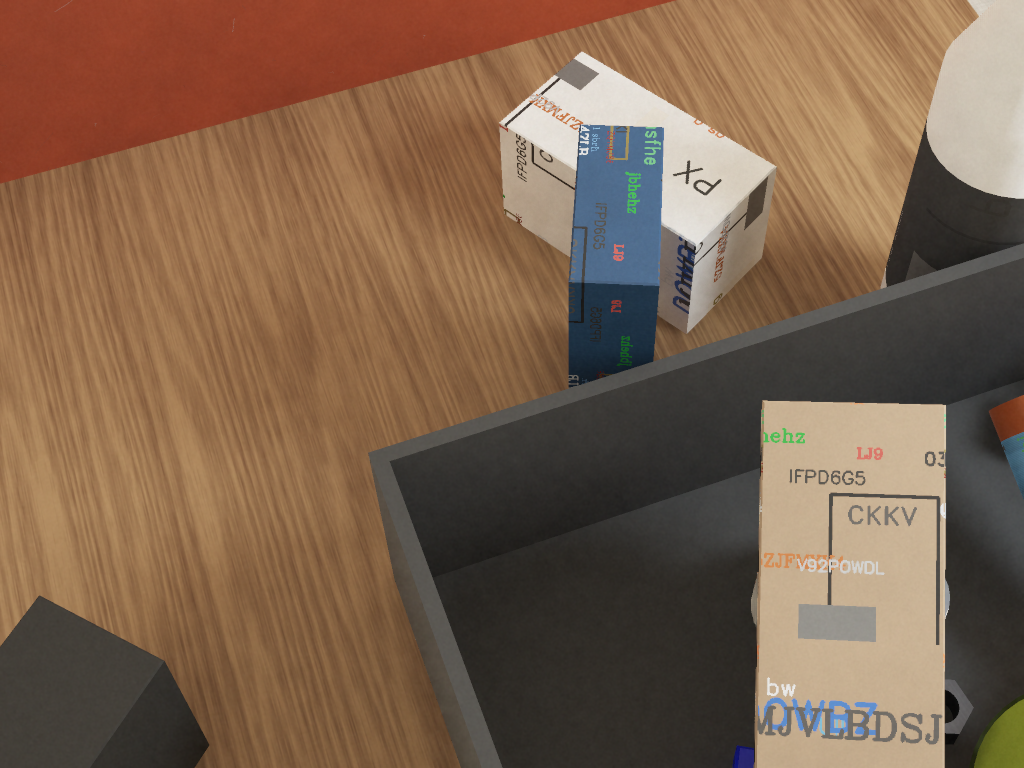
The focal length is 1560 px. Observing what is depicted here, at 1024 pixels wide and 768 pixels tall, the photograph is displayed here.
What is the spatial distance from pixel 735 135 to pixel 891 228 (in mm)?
109

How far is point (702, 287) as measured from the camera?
0.813m

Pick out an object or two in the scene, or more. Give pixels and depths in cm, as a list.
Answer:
- box [614,251]: 65.3 cm

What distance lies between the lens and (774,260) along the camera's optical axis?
86.2cm

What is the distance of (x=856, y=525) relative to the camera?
0.602m

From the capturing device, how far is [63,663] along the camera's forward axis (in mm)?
636

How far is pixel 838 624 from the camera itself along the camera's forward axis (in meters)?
0.598

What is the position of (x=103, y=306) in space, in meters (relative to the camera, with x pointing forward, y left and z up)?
(0.858, 0.225, 0.043)

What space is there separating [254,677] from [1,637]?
12.6cm

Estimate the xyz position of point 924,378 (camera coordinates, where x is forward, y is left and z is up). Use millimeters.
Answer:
(770, -204, 3)

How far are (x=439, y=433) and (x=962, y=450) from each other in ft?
0.941

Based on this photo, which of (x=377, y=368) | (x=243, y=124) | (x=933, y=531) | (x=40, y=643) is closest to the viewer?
(x=933, y=531)

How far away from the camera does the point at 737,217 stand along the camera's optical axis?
2.611ft

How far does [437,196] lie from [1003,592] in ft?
1.240

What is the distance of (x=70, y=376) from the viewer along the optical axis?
0.833 metres

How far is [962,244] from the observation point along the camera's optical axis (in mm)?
723

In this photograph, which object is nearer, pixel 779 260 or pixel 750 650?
pixel 750 650

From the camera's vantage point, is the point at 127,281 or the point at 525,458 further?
the point at 127,281
